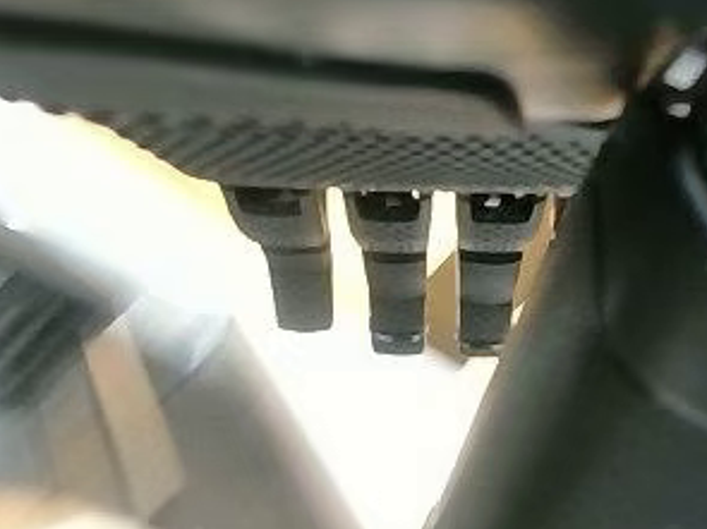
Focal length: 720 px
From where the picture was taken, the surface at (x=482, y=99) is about 6 centimeters away.
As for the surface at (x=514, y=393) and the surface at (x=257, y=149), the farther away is the surface at (x=257, y=149).
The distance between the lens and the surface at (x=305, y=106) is 7 centimeters.
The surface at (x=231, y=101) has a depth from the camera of 7 centimeters.
